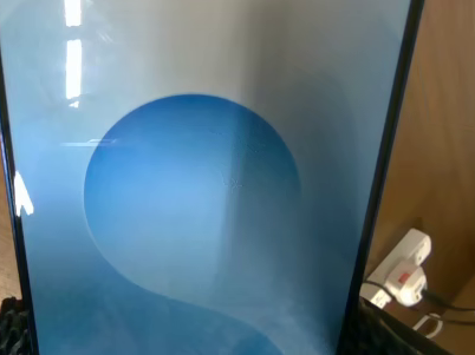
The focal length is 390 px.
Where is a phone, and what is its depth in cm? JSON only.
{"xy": [199, 87], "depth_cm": 7.6}
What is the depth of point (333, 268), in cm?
8.7
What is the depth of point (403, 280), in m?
0.531
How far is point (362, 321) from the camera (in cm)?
8.4
